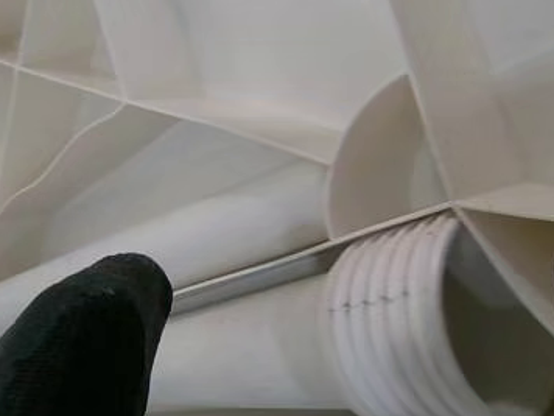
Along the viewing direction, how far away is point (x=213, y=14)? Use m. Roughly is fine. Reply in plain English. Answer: Depth: 0.22 m.
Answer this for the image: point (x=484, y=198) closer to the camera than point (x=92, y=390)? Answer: nope
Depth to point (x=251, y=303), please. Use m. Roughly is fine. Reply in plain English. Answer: The camera is 0.18 m from point (x=251, y=303).
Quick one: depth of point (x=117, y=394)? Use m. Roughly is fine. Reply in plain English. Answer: Roughly 0.08 m from the viewpoint.
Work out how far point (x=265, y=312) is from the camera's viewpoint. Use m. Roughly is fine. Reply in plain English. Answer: Roughly 0.18 m from the viewpoint.
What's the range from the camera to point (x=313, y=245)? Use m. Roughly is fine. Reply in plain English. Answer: Its depth is about 0.16 m.
